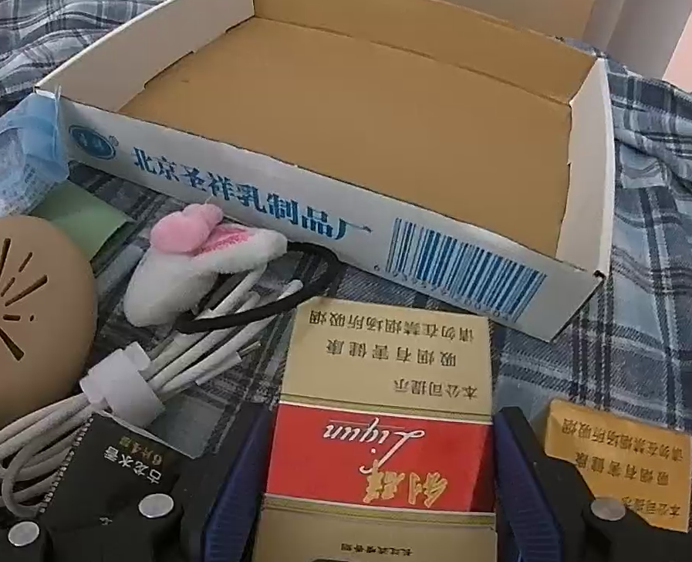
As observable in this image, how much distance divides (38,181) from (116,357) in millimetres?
81

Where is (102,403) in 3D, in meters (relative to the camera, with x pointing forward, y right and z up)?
(0.113, -0.066, -0.032)

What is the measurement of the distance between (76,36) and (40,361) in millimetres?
266

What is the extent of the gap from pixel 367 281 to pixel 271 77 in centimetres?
14.8

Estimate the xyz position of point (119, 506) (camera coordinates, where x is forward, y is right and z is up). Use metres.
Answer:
(0.089, -0.051, -0.049)

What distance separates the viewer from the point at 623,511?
0.067 m

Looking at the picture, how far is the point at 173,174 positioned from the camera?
16.7 centimetres

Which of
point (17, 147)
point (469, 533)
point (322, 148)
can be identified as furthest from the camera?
point (322, 148)

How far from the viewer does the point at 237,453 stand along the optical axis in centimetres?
9.5

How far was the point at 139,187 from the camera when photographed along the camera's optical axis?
7.27 inches

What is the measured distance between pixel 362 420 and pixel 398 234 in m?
0.060

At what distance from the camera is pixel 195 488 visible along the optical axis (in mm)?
82

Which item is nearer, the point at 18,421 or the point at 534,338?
the point at 18,421

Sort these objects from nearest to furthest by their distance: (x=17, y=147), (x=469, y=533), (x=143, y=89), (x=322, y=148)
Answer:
(x=469, y=533)
(x=17, y=147)
(x=322, y=148)
(x=143, y=89)

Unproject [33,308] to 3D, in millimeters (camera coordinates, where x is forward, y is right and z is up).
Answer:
(126, -99, -8)

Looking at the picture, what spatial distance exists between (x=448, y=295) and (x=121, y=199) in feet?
0.450

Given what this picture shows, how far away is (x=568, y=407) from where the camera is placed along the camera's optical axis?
0.397 feet

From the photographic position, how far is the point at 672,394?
0.145m

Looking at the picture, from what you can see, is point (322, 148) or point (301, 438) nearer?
point (301, 438)

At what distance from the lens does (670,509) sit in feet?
0.326

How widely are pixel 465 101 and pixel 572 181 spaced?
79mm

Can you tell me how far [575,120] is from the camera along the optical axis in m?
0.238

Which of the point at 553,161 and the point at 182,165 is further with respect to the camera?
the point at 553,161
